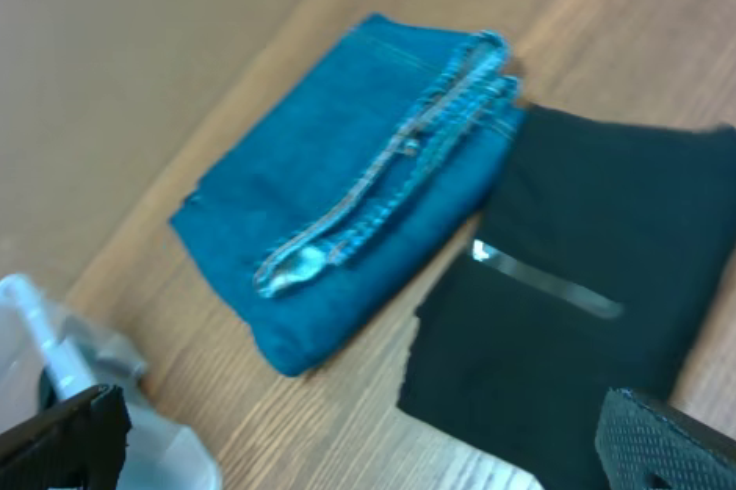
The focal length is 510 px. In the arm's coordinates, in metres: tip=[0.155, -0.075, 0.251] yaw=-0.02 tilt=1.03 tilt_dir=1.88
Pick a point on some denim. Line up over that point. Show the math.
Denim: pixel (312, 221)
Spot straight below the gripper: (564, 480)
Error right in the picture ≈ -0.163 m
Error up in the picture ≈ 0.195 m
Picture right, in the arm's axes = (cos(yaw), sin(yaw)) = (cos(-0.02), sin(-0.02)) = (1.000, -0.020)
Picture up, in the arm's axes = (-sin(yaw), cos(yaw)) = (0.020, 1.000)
Move = error right × picture right + error up × picture up = -0.163 × (1.000, -0.020) + 0.195 × (0.020, 1.000) = (-0.159, 0.198) m
New position = tip + move = (0.155, -0.075) + (-0.159, 0.198) = (-0.004, 0.123) m
Length of the move = √((-0.159)² + 0.198²) = 0.254 m
Lined up before moving (within 0.02 m)? 0.254 ≥ 0.02, so no
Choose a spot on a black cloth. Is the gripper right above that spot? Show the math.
Black cloth: pixel (622, 201)
Spot straight below the gripper: (564, 480)
Error right in the picture ≈ 0.063 m
Error up in the picture ≈ 0.156 m
Picture right, in the arm's axes = (cos(yaw), sin(yaw)) = (cos(-0.02), sin(-0.02)) = (1.000, -0.020)
Picture up, in the arm's axes = (-sin(yaw), cos(yaw)) = (0.020, 1.000)
Move = error right × picture right + error up × picture up = 0.063 × (1.000, -0.020) + 0.156 × (0.020, 1.000) = (0.066, 0.155) m
New position = tip + move = (0.155, -0.075) + (0.066, 0.155) = (0.221, 0.080) m
Length of the move = √(0.066² + 0.155²) = 0.168 m
Lined up (within 0.02 m)? 0.168 ≥ 0.02, so no
